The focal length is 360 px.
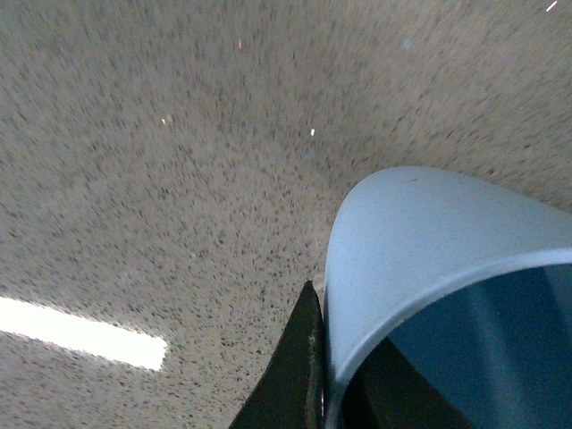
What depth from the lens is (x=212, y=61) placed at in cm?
21.7

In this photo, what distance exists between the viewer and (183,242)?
0.727 feet

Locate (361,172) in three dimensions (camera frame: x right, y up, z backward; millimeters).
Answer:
(46, 29, -217)

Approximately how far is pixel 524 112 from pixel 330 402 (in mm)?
222

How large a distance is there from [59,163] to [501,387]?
255 mm

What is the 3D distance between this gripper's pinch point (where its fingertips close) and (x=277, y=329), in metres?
0.13

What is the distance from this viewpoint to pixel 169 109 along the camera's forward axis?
0.22 meters

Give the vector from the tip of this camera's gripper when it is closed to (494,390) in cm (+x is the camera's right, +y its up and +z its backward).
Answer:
(6.2, -3.7, -1.9)

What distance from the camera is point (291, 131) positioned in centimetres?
21.7

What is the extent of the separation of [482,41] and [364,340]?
0.22 meters

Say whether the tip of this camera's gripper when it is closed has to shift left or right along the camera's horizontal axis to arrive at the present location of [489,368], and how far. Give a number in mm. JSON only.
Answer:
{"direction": "right", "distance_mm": 63}

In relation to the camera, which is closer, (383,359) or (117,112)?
(383,359)

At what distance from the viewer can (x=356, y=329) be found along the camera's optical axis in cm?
6.6

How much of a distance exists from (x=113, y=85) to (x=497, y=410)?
0.25 meters

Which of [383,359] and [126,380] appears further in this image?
[126,380]

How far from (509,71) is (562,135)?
50 mm

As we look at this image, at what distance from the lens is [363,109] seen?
0.22m

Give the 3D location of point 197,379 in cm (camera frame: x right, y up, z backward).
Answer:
(-5.6, -10.1, -22.5)

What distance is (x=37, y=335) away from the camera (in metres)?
0.23

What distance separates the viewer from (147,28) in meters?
0.22

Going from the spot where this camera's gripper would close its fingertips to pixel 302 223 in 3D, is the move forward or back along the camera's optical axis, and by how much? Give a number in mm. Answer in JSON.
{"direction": "forward", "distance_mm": 118}

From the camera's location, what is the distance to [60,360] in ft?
0.74

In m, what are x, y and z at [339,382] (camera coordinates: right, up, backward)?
(0.010, -0.030, -0.066)

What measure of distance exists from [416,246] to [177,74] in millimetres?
196
